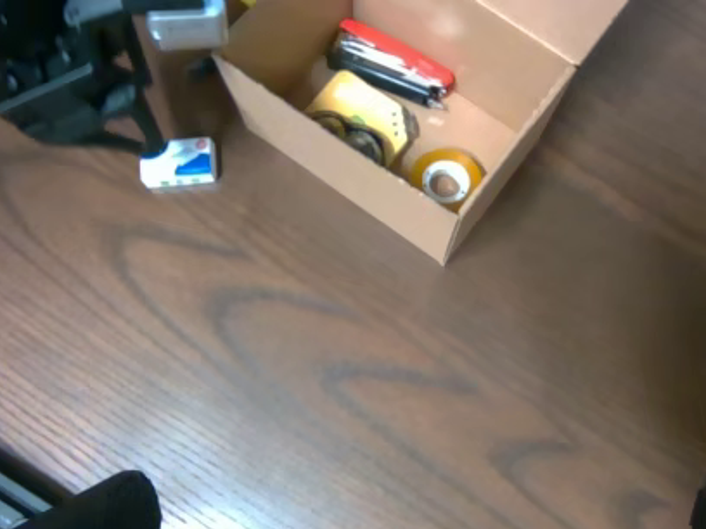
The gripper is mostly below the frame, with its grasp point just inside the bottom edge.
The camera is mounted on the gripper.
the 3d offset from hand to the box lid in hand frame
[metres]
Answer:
0.096 m to the right, 0.089 m up, 0.340 m forward
